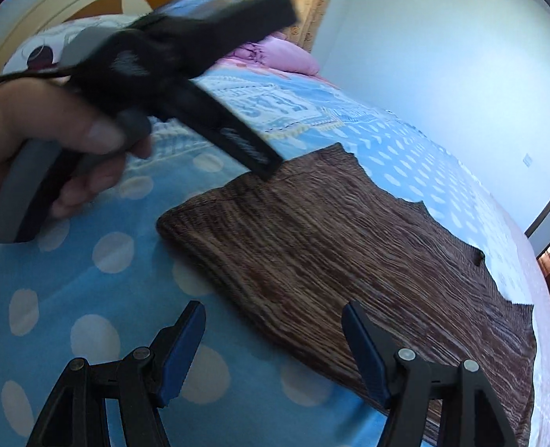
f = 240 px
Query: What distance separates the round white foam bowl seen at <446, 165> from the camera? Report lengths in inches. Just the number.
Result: Not visible
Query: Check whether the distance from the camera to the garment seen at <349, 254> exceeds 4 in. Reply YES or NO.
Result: YES
